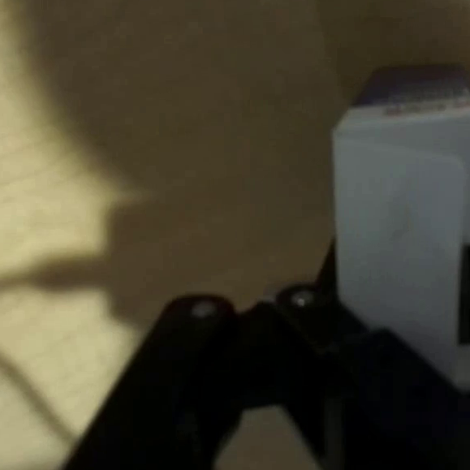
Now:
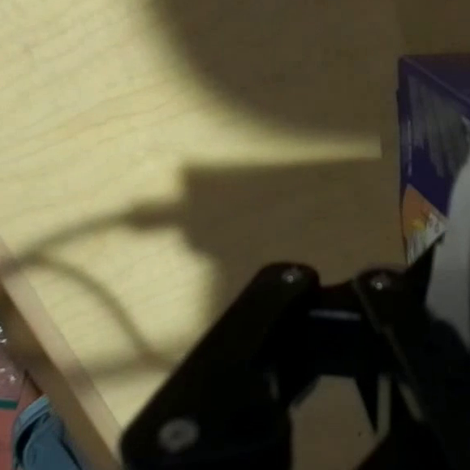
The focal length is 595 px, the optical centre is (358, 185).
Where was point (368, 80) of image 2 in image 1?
[299, 128]
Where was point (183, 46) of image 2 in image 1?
[69, 95]
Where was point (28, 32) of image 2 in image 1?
out of view
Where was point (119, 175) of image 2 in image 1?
out of view
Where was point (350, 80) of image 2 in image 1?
[277, 128]
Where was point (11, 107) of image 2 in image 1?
out of view
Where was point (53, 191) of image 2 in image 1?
out of view
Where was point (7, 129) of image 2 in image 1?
out of view
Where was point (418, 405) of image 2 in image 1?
on the gripper
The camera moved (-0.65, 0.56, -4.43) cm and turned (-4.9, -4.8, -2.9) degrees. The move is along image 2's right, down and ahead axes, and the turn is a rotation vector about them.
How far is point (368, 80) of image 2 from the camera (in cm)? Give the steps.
Match in image 1: (299, 128)
Lens distortion: small
Without the rotation = (299, 128) rotated by (4.9, 4.8, 2.9) degrees = (353, 75)
Shift in x = 353 − 368 = -15 px
Pixels from centre = 353 − 358 = -5 px
Depth = (focal length × move right − pixels from centre × move ahead) / shift = (595 × (-0.65) − (-5) × (-4.43)) / (-15) = (-386.75 − 22.15) / (-15) = -408.9 / (-15) = 27.3 cm
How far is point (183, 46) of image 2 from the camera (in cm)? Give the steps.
Match in image 1: (69, 95)
Lens distortion: small
Without the rotation = (69, 95) rotated by (4.9, 4.8, 2.9) degrees = (130, 33)
Shift in x = 130 − 183 = -53 px
Pixels from centre = 130 − 358 = -228 px
Depth = (focal length × move right − pixels from centre × move ahead) / shift = (595 × (-0.65) − (-228) × (-4.43)) / (-53) = (-386.75 − 1010.04) / (-53) = -1396.79 / (-53) = 26.4 cm
